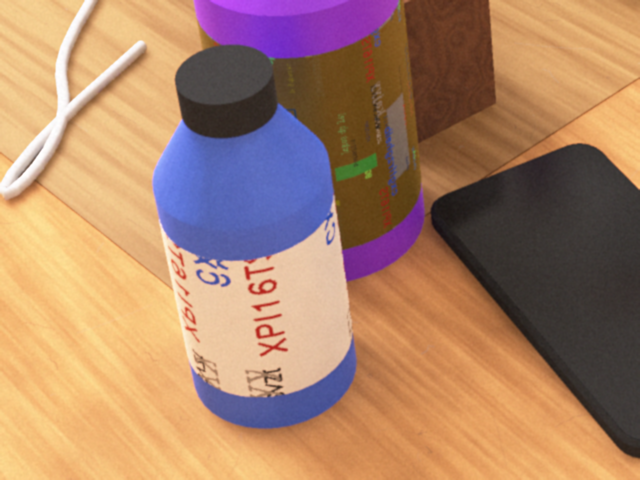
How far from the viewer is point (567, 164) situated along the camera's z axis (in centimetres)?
77.7

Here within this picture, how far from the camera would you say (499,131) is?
2.651 feet

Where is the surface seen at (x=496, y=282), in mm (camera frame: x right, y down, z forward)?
(61, 15, 734)

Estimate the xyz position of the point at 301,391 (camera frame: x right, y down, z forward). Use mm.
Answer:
(-6, 50, 695)

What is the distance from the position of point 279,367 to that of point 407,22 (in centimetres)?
15.4

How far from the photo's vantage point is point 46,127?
835 millimetres

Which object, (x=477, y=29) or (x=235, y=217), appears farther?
(x=477, y=29)

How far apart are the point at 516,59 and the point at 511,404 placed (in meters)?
0.189

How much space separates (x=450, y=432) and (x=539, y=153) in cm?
14.5

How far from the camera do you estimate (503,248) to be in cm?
74.7

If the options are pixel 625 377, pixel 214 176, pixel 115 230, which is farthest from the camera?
pixel 115 230

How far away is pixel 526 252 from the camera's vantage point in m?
0.744

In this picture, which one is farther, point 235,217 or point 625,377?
point 625,377

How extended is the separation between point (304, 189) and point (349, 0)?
6.9 cm

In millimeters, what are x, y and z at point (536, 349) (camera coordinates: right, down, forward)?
(73, 37, 716)

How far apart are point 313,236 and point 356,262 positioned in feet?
0.295

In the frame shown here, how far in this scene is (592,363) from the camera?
27.55 inches

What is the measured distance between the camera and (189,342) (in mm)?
698

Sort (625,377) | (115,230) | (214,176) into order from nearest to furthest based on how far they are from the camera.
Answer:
1. (214,176)
2. (625,377)
3. (115,230)

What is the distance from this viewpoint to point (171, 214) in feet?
2.149

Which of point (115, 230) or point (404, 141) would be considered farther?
point (115, 230)

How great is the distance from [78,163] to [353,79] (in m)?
0.162

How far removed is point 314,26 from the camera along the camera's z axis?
681mm
